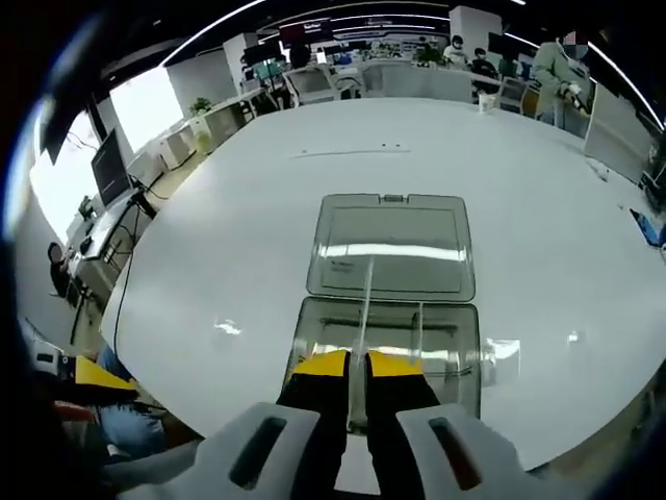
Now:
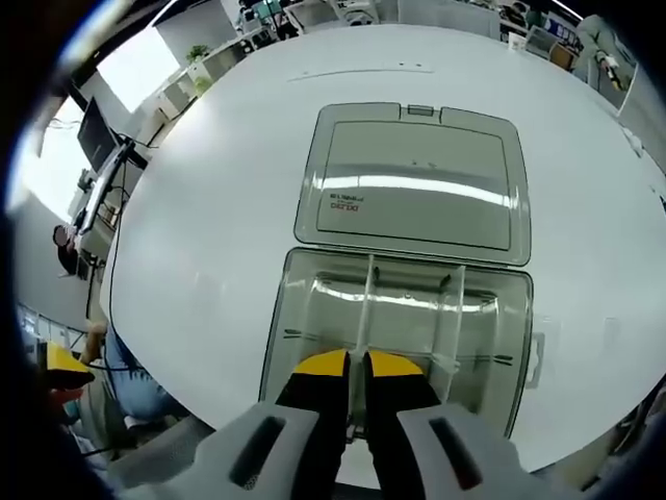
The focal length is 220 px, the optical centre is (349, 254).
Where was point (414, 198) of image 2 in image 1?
[390, 262]
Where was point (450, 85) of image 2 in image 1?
[422, 163]
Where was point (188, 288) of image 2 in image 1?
[205, 329]
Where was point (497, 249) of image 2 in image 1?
[452, 292]
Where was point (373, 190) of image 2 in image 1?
[361, 257]
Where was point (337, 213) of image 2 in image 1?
[336, 274]
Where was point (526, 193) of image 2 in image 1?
[470, 249]
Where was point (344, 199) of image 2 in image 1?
[341, 265]
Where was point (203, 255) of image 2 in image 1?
[220, 304]
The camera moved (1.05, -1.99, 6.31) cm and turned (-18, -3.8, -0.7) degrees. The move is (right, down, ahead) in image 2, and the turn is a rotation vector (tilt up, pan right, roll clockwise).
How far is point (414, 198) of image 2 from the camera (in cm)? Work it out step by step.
Same point in image 1: (390, 262)
Lens distortion: small
With the camera's turn undone = (390, 262) rotated by (18, 3.8, 0.7) degrees = (408, 191)
Parallax in y = 191 − 198 = -7 px, too small to triangulate
Depth by eye ≈ 14.3 cm
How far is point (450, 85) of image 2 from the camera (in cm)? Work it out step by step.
Same point in image 1: (422, 163)
Lens distortion: too large to triangulate
Depth by eye ≈ 25.6 cm
